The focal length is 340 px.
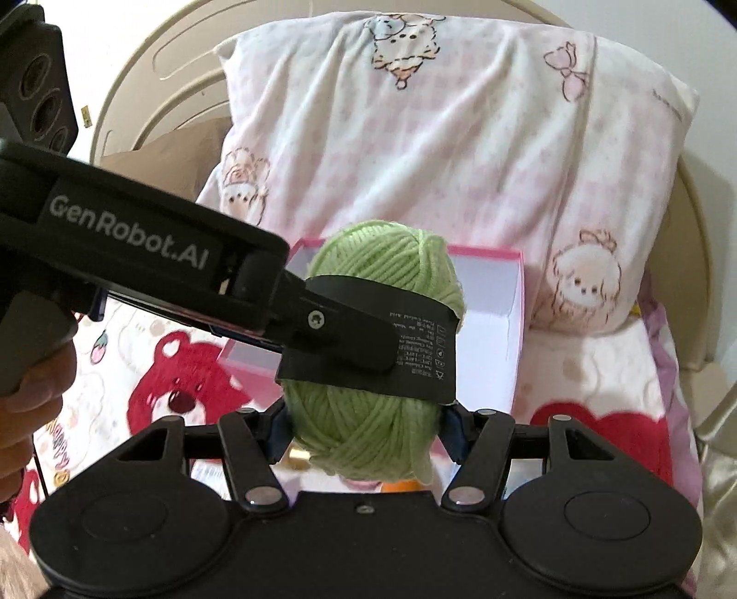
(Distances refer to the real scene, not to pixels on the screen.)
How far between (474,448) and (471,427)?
0.022 metres

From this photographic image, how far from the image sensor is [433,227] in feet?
1.364

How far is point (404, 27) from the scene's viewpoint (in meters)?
0.299

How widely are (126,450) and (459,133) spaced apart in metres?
0.398

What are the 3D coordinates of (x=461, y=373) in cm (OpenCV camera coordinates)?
(11.6, 6.3, 38.6)

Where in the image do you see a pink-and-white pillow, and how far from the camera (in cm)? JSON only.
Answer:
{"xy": [461, 138], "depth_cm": 33.8}

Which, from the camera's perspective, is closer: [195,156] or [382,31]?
[382,31]

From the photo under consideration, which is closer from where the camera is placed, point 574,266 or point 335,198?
point 574,266

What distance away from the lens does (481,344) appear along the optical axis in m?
0.406

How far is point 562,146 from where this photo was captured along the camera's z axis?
0.947 feet

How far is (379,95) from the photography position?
34.3 centimetres

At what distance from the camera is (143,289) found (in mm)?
61

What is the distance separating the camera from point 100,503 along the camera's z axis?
0.044 meters

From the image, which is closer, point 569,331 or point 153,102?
point 569,331

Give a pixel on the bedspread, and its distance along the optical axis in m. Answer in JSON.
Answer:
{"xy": [184, 383], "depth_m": 0.462}

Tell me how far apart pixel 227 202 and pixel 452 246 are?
0.332 m

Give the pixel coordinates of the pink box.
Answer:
(516,295)

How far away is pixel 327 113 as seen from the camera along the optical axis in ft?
1.215

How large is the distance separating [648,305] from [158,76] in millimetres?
1035

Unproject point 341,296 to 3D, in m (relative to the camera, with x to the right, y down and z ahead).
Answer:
(-0.007, -0.008, 0.111)
